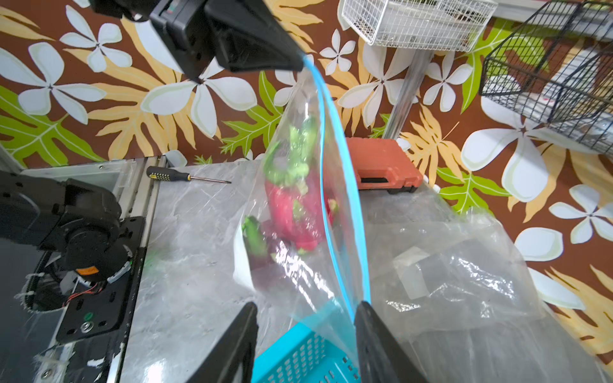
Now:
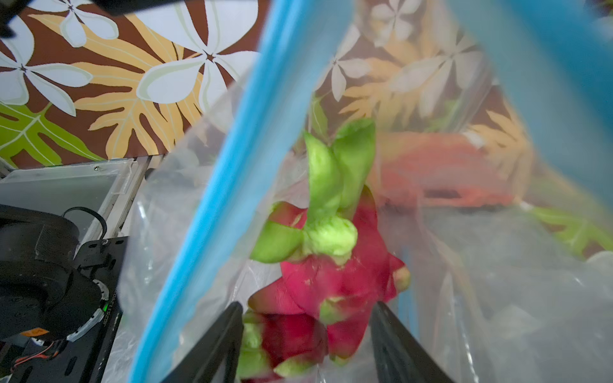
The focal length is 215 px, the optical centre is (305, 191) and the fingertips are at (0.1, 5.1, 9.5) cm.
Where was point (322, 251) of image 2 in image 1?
[294, 181]
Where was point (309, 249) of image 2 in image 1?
[287, 182]
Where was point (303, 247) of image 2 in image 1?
[284, 181]
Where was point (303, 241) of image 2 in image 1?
[285, 178]
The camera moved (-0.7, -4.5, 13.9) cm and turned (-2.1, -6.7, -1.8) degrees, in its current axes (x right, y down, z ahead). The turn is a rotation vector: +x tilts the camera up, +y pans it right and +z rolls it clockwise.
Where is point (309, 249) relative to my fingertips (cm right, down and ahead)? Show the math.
Match in image 1: (287, 182)
Lens distortion: small, but non-square pixels can throw off triangulation
Estimated depth ≈ 11.6 cm
Right of the camera ≈ 0.2 cm
Down from the camera ≈ 2.9 cm
From the fingertips = (right, down, depth) - fingertips = (0.2, 2.9, 11.6) - (0.1, 5.1, 9.5) = (0.1, -2.2, 2.1) cm
Would the fingertips close on that exact spot? no
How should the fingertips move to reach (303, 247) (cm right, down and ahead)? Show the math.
Match in image 1: (284, 181)
Lens distortion: small, but non-square pixels can throw off triangulation
Estimated depth ≈ 11.7 cm
Right of the camera ≈ -0.1 cm
Down from the camera ≈ 2.8 cm
From the fingertips = (right, down, depth) - fingertips = (-0.1, 2.8, 11.7) - (0.1, 5.1, 9.5) = (-0.2, -2.3, 2.2) cm
Would the fingertips close on that exact spot? no
